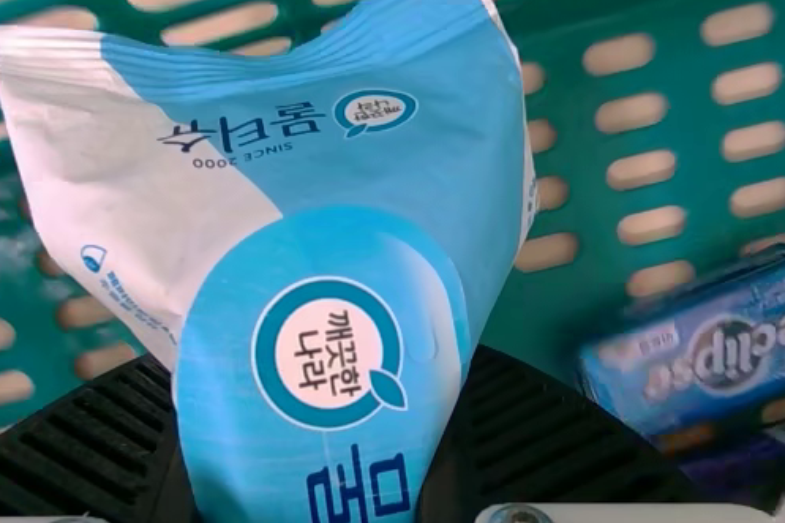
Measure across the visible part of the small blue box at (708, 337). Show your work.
True size ~ 3.9 cm
Endpoints: (686, 284), (737, 408)
Size in the image = sqrt((737 - 686)**2 + (408 - 284)**2) = 134 px
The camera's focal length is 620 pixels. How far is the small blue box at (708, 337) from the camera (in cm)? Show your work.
Depth = focal length * true size / size in the image = 620 * 3.9 / 134 = 18.0 cm
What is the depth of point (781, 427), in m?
0.188
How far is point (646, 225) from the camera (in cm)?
19.6
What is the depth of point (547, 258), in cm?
19.7
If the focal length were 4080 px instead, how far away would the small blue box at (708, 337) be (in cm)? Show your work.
Depth = focal length * true size / size in the image = 4080 * 3.9 / 134 = 118.7 cm
